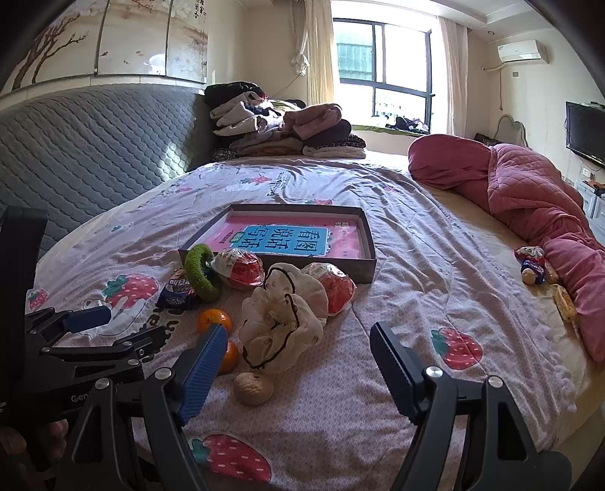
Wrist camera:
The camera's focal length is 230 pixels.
Measure pixel (450,156) to pixel (153,267), straight line. Measure in millimeters. Straight-line distance, pixel (450,156) to pixel (153,267): 1031 millimetres.
Distance of pixel (433,222) relative to pixel (347,77)? Measure in millimeters. The actual distance between pixel (347,77) and pixel (433,222) is close to 3462 millimetres.
Looking at this photo, is pixel (194,361) farther from the camera than pixel (347,77)? Answer yes or no. no
Between pixel (160,321) and pixel (194,361), what's the distance? Measure in millimeters. Measured point to point, pixel (160,321) and pixel (194,361) are 217 millimetres apart.
Please report the distance between the lens and pixel (450,156). Measure in millimeters. Measured from the camera, pixel (450,156) is 711 millimetres away.
From the camera, how far is pixel (160,321)? Measure in millimeters. Looking through the camera, pixel (160,321) is about 249 millimetres away.
